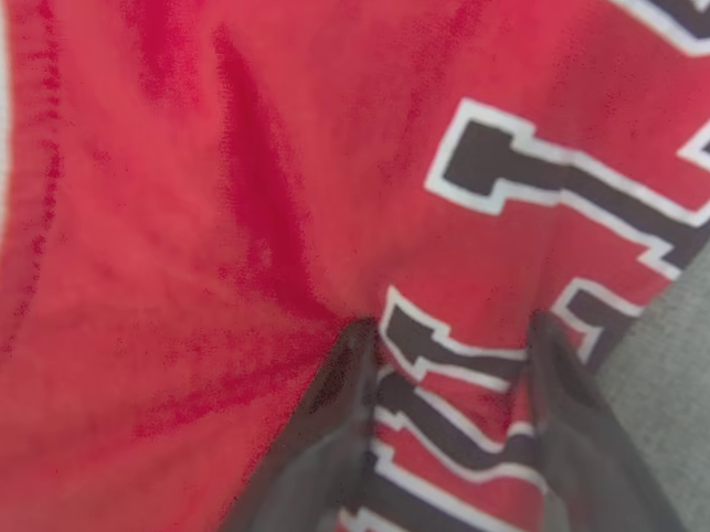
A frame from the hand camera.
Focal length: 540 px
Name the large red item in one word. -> Shirt
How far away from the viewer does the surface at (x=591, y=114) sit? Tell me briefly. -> Roughly 7.9cm.
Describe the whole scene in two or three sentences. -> A red garment with black letters outlined in white fills most of the view, lying over a grey surface. Two dark gripper fingers reach in from the bottom, and the fabric is bunched and creased between and around them.
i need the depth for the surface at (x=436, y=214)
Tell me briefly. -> The surface at (x=436, y=214) sits about 8.6cm away.
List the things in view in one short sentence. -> A red shirt with black, white-edged lettering, two dark gripper fingers and a grey surface are in view.
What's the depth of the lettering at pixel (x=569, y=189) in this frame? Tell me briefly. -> 8.2cm, roughly.
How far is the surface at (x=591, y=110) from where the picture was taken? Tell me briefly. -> I'd say 7.9cm.
